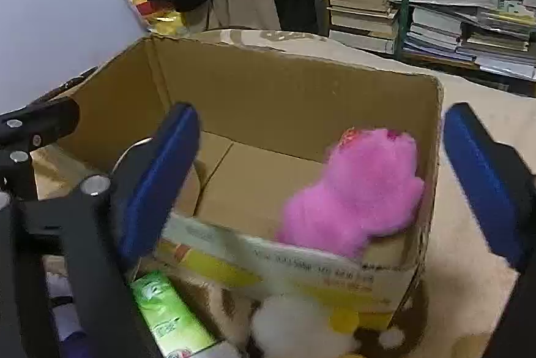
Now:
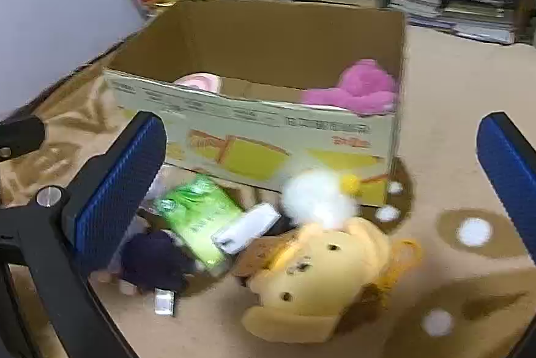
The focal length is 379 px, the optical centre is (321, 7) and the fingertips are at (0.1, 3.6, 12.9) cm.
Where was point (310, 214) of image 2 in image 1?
[290, 353]
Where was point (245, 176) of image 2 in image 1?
[211, 279]
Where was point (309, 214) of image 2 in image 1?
[288, 353]
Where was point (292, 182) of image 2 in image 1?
[268, 309]
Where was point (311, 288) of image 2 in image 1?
out of view
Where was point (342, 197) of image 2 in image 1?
[334, 333]
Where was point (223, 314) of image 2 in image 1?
out of view
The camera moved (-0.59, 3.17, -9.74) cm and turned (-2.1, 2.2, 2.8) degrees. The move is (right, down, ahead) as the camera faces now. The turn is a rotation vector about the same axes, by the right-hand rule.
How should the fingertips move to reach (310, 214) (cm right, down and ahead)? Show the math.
Same point in image 1: (290, 353)
Lens distortion: too large to triangulate
Depth ~ 24.1 cm
Right of the camera ~ -0.8 cm
Down from the camera ~ 14.8 cm
From the fingertips = (right, down, depth) - fingertips = (-0.8, 14.8, 24.1) - (0.1, 3.6, 12.9) = (-0.9, 11.2, 11.2) cm
Between the fingers? no
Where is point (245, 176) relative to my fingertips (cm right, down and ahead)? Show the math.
Same point in image 1: (211, 279)
Lens distortion: too large to triangulate
Depth ~ 29.7 cm
Right of the camera ~ -6.6 cm
Down from the camera ~ 14.4 cm
From the fingertips = (right, down, depth) - fingertips = (-6.6, 14.4, 29.7) - (0.1, 3.6, 12.9) = (-6.7, 10.8, 16.8) cm
Between the fingers? no
